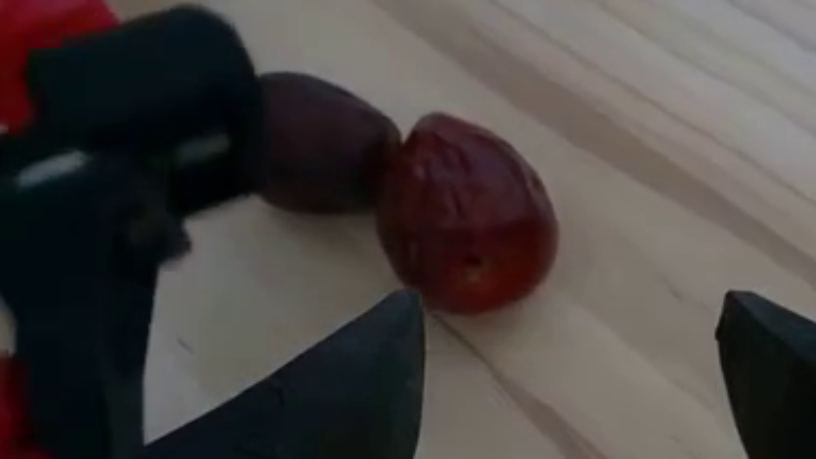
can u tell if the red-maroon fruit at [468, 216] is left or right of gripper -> From what I can see, left.
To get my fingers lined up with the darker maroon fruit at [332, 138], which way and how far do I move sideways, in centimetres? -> That's 9.0 centimetres left.
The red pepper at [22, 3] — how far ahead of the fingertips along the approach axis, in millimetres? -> Still 248 millimetres.
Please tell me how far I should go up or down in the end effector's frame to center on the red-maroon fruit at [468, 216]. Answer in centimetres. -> Shift 4.4 centimetres down.
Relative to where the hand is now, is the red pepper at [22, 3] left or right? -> Pretty sure it's left.
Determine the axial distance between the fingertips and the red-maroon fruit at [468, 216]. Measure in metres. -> About 0.153 metres.
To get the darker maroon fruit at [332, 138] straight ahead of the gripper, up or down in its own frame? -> You'd move down.
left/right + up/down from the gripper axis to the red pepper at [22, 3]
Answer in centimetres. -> It's 24.6 centimetres left and 2.7 centimetres up.
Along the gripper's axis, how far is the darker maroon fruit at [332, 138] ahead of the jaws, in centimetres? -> Something like 20.2 centimetres.
